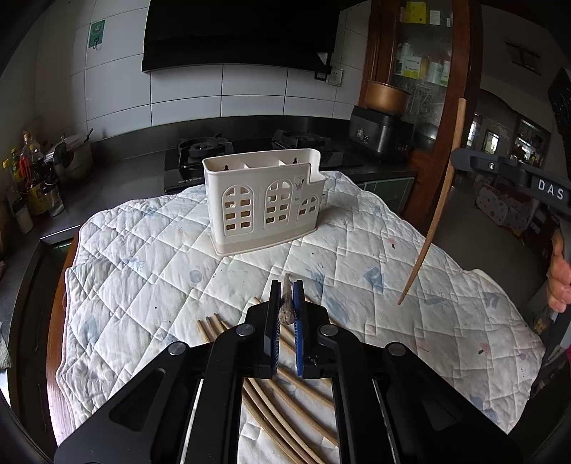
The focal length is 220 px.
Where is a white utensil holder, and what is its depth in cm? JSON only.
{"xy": [264, 197], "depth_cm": 31.1}
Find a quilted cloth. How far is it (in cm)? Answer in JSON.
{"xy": [147, 273], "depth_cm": 29.1}
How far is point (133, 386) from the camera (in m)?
0.042
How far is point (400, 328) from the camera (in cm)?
26.0
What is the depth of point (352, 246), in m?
0.396
